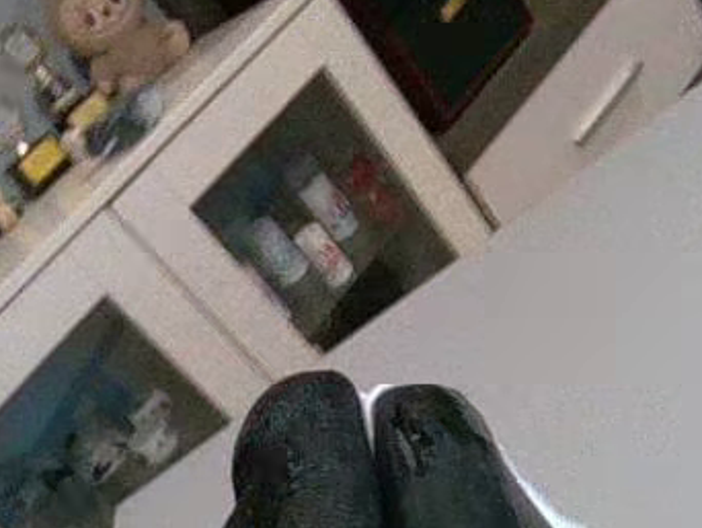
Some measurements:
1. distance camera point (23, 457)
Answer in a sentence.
In camera coordinates, point (23, 457) has a depth of 0.865m.
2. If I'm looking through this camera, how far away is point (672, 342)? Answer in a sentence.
The distance between the lens and point (672, 342) is 0.471m.
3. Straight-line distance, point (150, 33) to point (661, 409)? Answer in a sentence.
Point (150, 33) and point (661, 409) sit about 1.027m from each other.
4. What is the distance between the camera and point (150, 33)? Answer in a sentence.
The z-distance from the camera to point (150, 33) is 1.256m.
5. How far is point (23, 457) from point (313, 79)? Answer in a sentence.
As the crow flies, point (23, 457) to point (313, 79) is 0.568m.
